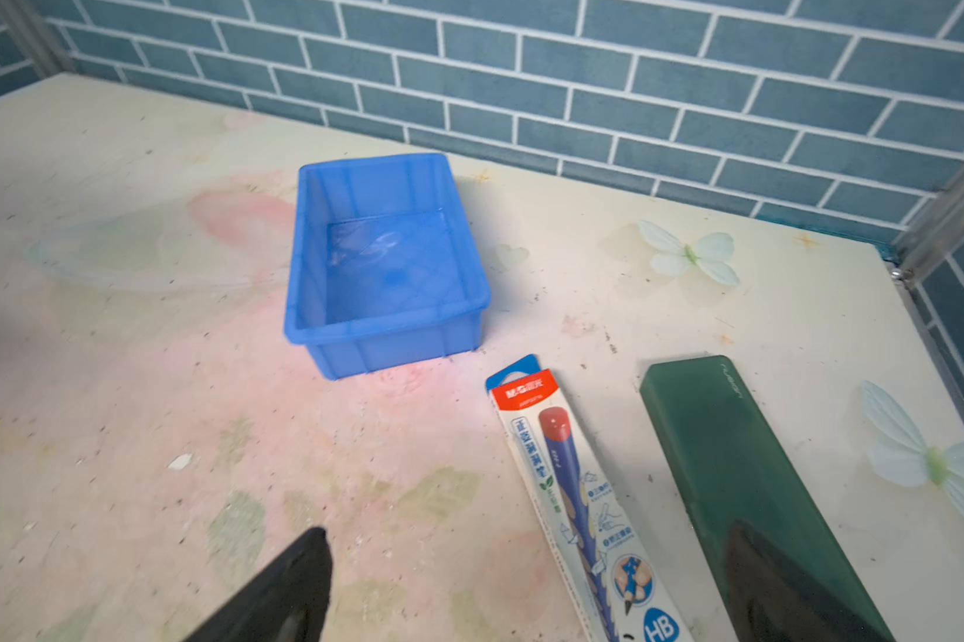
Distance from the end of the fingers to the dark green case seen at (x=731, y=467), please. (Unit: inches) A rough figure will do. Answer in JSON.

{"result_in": 9}

